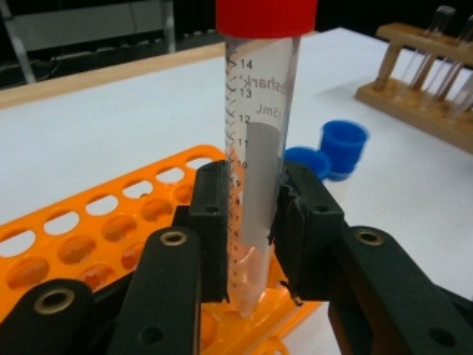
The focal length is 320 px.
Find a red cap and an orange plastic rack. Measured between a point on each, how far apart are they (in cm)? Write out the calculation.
Red cap: at (250, 18), depth ≈ 5.5 cm
Orange plastic rack: at (77, 240), depth ≈ 16.3 cm
Offset in the image plane ≈ 9.8 cm
Depth offset = 16.3 - 5.5 = 10.8 cm
Total distance = √(offset in the image plane² + depth offset²) = √(9.8² + 10.8²) = 14.6 cm
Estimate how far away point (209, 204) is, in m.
0.080
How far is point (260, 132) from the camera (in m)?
0.069
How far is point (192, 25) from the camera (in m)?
2.324
